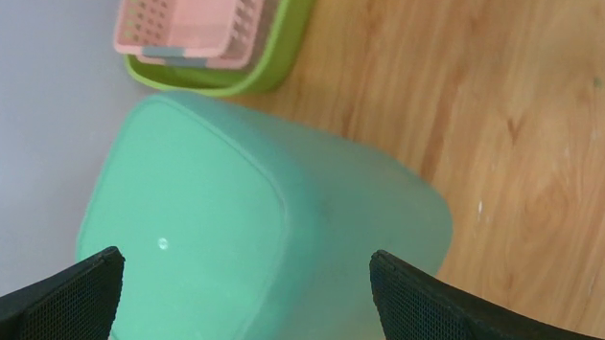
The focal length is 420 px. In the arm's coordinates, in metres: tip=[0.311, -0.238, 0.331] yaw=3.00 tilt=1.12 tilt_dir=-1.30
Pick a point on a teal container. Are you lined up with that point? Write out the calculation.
Teal container: at (246, 207)
Where the gripper would land if it went straight down: (460, 250)
Offset right in the picture ≈ -0.047 m
Offset up in the picture ≈ 0.023 m
Picture right, in the arm's axes = (cos(yaw), sin(yaw)) = (cos(3.00), sin(3.00)) = (-0.990, 0.141)
Picture up, in the arm's axes = (-sin(yaw), cos(yaw)) = (-0.141, -0.990)
Move = offset right × picture right + offset up × picture up = -0.047 × (-0.990, 0.141) + 0.023 × (-0.141, -0.990) = (0.043, -0.029) m
Goal = tip + move = (0.311, -0.238) + (0.043, -0.029) = (0.354, -0.267) m
Distance to move = √(0.043² + (-0.029)²) = 0.052 m
Lined up (within 0.02 m)? 0.052 ≥ 0.02, so no
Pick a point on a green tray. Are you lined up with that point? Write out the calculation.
Green tray: at (274, 66)
Where the gripper would land if it went straight down: (460, 250)
Offset right in the picture ≈ -0.173 m
Offset up in the picture ≈ 0.204 m
Picture right, in the arm's axes = (cos(yaw), sin(yaw)) = (cos(3.00), sin(3.00)) = (-0.990, 0.141)
Picture up, in the arm's axes = (-sin(yaw), cos(yaw)) = (-0.141, -0.990)
Move = offset right × picture right + offset up × picture up = -0.173 × (-0.990, 0.141) + 0.204 × (-0.141, -0.990) = (0.143, -0.226) m
Goal = tip + move = (0.311, -0.238) + (0.143, -0.226) = (0.454, -0.464) m
Distance to move = √(0.143² + (-0.226)²) = 0.267 m
Lined up (within 0.02 m)? 0.267 ≥ 0.02, so no
